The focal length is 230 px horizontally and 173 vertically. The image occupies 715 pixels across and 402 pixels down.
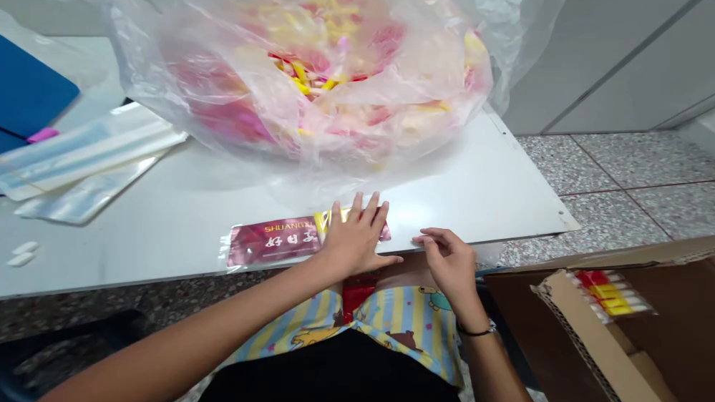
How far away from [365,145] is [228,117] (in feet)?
0.653

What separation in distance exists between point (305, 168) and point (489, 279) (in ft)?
1.745

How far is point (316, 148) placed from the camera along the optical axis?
0.316m

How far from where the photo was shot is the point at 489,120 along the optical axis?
506 mm

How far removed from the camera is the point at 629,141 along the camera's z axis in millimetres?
1411

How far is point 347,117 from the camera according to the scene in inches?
13.38

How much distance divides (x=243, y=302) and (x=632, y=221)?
189.6 centimetres

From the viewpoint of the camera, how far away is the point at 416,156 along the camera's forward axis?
363 mm

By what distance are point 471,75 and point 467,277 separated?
40.9 centimetres

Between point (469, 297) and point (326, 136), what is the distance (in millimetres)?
329

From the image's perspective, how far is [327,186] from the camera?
1.147ft

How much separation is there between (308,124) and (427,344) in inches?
18.15

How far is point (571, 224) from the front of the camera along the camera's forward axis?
36.0cm

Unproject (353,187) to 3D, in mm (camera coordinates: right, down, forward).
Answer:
(-5, -29, 375)

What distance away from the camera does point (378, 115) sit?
0.354 metres

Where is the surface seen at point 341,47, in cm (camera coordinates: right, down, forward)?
(-3.0, -39.5, 42.0)

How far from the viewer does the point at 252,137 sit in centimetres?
37.0

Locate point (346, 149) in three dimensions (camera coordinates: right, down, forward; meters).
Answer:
(-0.015, -0.104, 0.342)
